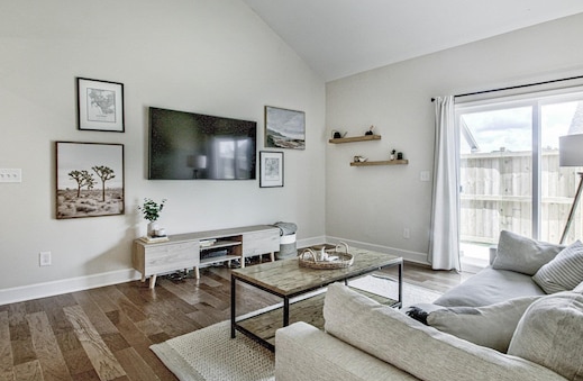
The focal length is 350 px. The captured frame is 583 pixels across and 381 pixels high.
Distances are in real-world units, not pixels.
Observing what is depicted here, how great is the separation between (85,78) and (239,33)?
207 cm

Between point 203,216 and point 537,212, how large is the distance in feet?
12.5

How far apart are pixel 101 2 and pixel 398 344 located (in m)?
4.21

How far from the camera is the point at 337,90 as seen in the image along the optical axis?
18.5 ft

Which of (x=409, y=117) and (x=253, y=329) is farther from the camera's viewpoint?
(x=409, y=117)

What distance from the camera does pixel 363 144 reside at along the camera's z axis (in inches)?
208

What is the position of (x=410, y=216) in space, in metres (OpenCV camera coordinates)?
(1.60, 0.35, 4.69)

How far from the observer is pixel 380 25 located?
4326 mm

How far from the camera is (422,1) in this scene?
3.80 metres

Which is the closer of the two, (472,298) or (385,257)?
(472,298)

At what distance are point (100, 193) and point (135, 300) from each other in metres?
1.17

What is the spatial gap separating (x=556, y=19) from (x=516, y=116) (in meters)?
0.97

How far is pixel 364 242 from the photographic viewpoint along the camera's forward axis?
17.3 ft

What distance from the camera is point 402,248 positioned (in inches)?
189

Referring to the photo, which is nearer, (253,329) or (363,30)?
(253,329)

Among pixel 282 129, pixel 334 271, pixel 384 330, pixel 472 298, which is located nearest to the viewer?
pixel 384 330

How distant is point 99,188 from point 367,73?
383cm

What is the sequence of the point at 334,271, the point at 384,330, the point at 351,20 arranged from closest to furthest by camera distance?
the point at 384,330, the point at 334,271, the point at 351,20

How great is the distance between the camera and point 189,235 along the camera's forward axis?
4.12 metres

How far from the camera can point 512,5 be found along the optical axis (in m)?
3.49

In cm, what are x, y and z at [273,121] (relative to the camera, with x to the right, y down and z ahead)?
(-26, -99, 513)

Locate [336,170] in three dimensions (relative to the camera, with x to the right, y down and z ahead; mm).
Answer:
(731, -325, 5707)

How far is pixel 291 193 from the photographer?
541 centimetres
